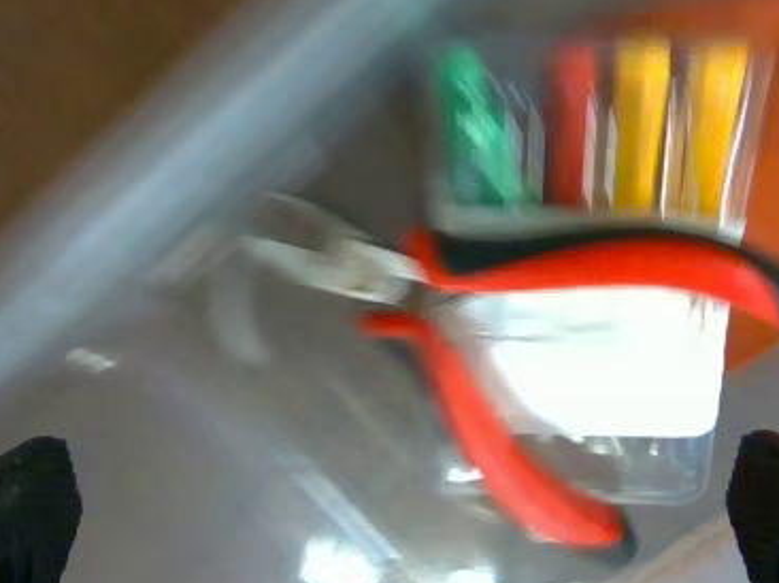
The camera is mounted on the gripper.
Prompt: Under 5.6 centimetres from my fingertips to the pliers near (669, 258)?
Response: no

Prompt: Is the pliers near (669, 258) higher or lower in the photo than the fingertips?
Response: higher

